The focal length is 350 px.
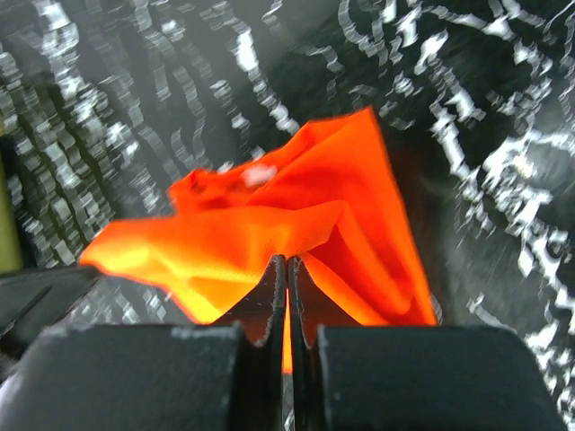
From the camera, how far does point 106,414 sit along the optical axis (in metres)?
0.029

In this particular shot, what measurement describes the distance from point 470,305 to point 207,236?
188mm

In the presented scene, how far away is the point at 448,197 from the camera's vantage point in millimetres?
231

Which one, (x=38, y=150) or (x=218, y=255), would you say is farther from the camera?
(x=38, y=150)

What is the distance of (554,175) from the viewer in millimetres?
199

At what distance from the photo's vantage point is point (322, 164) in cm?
25.0

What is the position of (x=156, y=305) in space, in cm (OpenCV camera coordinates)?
(-16.8, 10.8, 43.8)

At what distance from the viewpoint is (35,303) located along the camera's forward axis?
239 mm

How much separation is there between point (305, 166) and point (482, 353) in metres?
0.229

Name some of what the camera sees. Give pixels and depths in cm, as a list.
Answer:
- orange cloth [261, 229]: 21.7 cm

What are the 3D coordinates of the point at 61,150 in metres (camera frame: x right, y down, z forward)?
(-0.291, -0.088, 0.442)

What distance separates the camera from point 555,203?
202 millimetres

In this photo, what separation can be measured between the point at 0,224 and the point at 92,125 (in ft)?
0.914

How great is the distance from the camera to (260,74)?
0.272 meters

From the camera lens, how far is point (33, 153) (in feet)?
1.571

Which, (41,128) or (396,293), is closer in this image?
(396,293)

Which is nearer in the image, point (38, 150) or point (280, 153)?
point (280, 153)

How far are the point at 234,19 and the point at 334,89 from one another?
3.91 inches
